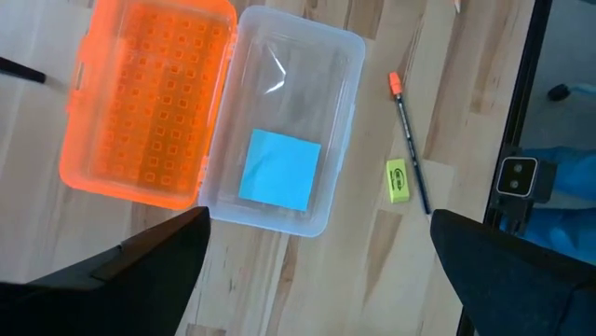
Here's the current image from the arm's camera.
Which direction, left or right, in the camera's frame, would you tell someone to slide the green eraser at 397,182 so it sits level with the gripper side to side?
left

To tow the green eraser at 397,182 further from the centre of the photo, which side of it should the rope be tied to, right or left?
right

